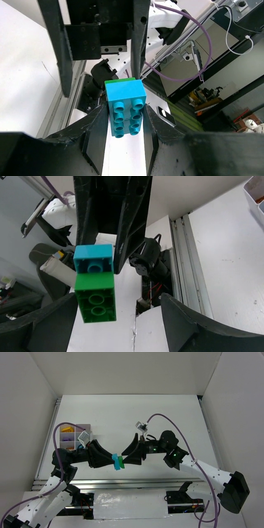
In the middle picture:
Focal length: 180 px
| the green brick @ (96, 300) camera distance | 15.0 centimetres |
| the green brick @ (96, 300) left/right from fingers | 1.9 centimetres left |
